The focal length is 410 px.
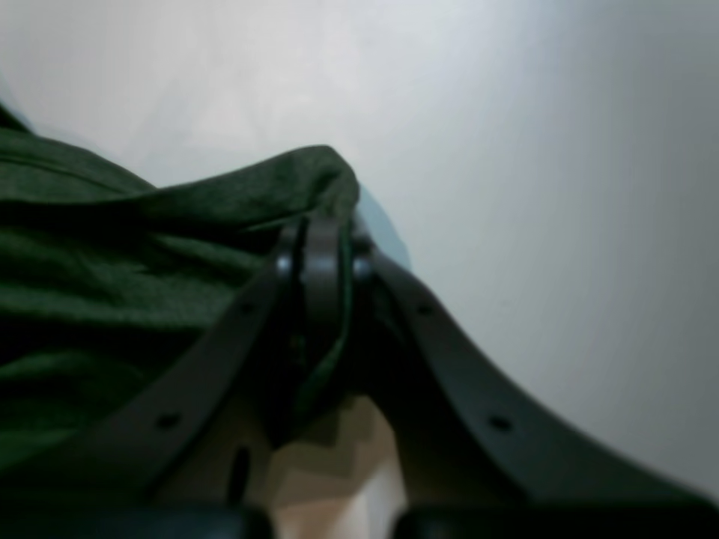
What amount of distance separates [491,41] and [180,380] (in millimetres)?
130

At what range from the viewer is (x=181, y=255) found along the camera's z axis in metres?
0.130

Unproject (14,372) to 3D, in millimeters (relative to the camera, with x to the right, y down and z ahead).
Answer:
(-112, 33, 126)

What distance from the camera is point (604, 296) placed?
0.403 feet

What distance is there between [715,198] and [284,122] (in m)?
0.130

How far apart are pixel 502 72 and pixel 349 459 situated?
0.438 ft

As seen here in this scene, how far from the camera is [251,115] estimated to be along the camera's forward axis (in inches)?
5.57

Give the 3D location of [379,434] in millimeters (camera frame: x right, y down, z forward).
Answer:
(6, 55, 137)

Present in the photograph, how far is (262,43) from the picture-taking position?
0.141 metres

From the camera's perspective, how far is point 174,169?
0.147 metres

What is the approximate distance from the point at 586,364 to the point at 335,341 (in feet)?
0.253

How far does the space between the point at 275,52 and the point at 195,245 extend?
2.83 inches

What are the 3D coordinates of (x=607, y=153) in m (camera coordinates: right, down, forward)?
(0.072, -0.034, 0.124)

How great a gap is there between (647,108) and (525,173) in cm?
3.8

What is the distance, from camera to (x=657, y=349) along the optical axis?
120 mm

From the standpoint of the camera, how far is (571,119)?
125 mm

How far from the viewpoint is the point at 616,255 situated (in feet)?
0.401

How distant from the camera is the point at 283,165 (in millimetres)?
125
